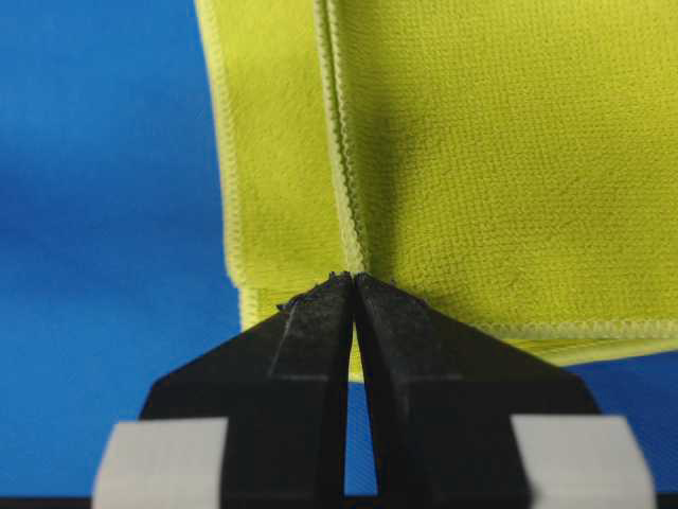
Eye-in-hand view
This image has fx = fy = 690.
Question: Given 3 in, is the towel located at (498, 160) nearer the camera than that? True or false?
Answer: False.

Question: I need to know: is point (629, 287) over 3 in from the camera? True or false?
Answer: True.

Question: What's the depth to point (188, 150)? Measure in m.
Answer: About 0.226 m from the camera.

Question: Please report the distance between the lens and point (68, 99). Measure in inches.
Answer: 9.1 in.

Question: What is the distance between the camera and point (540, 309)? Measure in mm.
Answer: Estimated at 164 mm.

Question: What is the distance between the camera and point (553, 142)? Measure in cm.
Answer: 17.4 cm.

